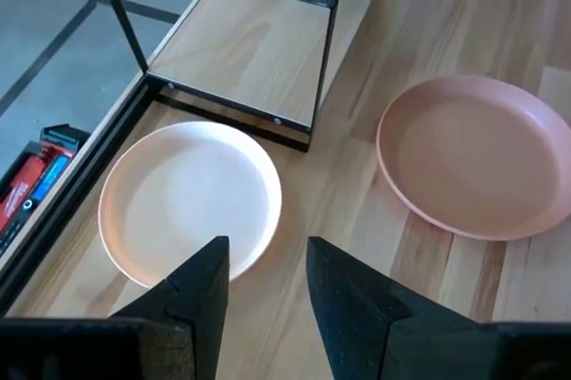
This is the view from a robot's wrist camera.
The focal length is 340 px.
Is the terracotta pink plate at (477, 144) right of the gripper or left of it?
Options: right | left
right

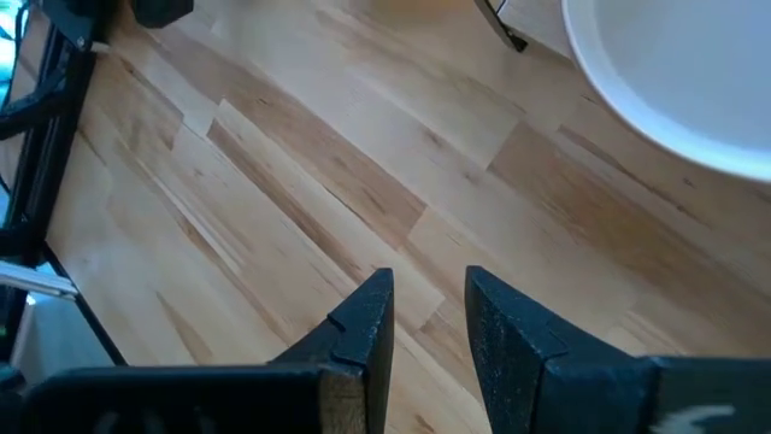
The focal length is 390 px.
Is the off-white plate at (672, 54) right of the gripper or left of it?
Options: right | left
right

